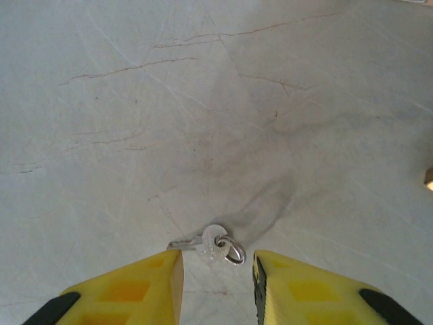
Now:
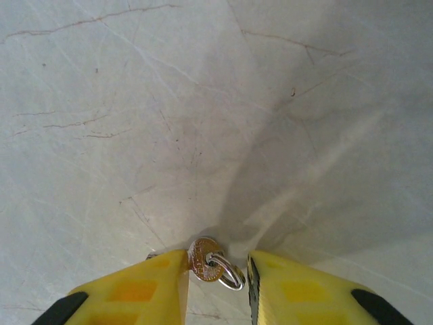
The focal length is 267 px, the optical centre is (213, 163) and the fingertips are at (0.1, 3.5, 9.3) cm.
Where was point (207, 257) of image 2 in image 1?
[216, 239]
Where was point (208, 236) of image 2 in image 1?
[217, 223]
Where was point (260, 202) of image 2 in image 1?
[255, 194]
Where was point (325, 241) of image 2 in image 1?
[305, 222]
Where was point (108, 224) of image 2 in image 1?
[138, 218]
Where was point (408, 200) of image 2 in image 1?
[360, 188]
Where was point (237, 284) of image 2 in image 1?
[241, 258]
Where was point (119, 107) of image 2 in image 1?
[151, 127]
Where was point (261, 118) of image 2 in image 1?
[254, 133]
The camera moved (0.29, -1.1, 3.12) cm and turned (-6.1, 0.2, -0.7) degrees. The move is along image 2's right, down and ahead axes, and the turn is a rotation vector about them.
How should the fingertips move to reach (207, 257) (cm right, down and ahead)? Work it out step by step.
Same point in image 1: (216, 239)
Lens distortion: small
With the camera's turn undone = (216, 239) rotated by (6.1, -0.2, 0.7) degrees = (214, 209)
Parallax in y = 209 - 257 = -48 px
Pixels from centre = 209 - 163 = 46 px
Depth = (focal length · move down - pixels from centre · move ahead) / parallax = (267 · (-1.1) - 46 · 3.12) / (-48) = (-293.7 - 143.52) / (-48) = -437.22 / (-48) = 9.1 cm
Right of the camera = (x - centre x) · depth / focal length = (207 - 213) · 9.1 / 267 = -0.2 cm
Down from the camera = (y - centre y) · depth / focal length = (257 - 163) · 9.1 / 267 = 3.2 cm
From the fingertips = (right, down, depth) - fingertips = (-0.2, 3.2, 9.1) - (0.1, 3.5, 9.3) = (-0.3, -0.3, -0.2) cm
Would the fingertips close on that exact spot? yes
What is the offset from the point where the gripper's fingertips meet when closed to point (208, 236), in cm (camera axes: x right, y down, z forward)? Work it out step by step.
Same point in image 1: (217, 223)
Lens distortion: small
With the camera's turn undone = (217, 223) rotated by (6.1, -0.2, 0.7) degrees = (215, 194)
Parallax in y = 194 - 236 = -42 px
Pixels from centre = 194 - 163 = 31 px
Depth = (focal length · move down - pixels from centre · move ahead) / parallax = (267 · (-1.1) - 31 · 3.12) / (-42) = (-293.7 - 96.72) / (-42) = -390.42 / (-42) = 9.3 cm
Right of the camera = (x - centre x) · depth / focal length = (208 - 213) · 9.3 / 267 = -0.2 cm
Down from the camera = (y - centre y) · depth / focal length = (236 - 163) · 9.3 / 267 = 2.5 cm
From the fingertips = (right, down, depth) - fingertips = (-0.2, 2.5, 9.3) - (0.1, 3.5, 9.3) = (-0.3, -1.0, 0.0) cm
Would the fingertips close on that exact spot? yes
